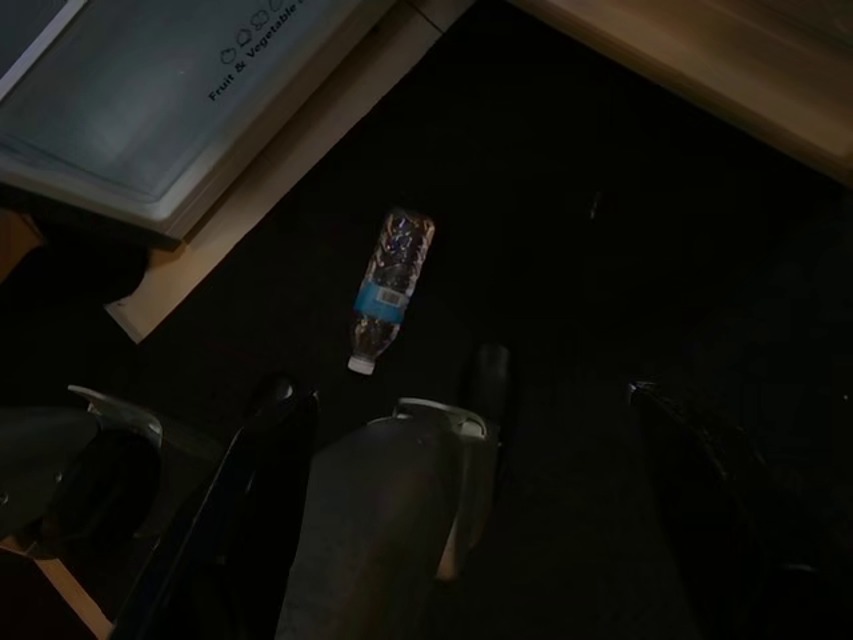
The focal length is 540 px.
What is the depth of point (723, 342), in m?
0.608
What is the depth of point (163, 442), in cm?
38.1
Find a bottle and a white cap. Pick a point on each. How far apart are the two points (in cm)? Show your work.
Bottle: at (397, 259), depth ≈ 64.1 cm
White cap: at (360, 366), depth ≈ 64.7 cm
Difference across the image ≈ 13.6 cm
Depth difference = 64.7 − 64.1 = 0.6 cm
Straight-line distance = √(difference across the image² + depth difference²) = √(13.6² + 0.6²) = 13.6 cm
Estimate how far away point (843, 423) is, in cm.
58.9
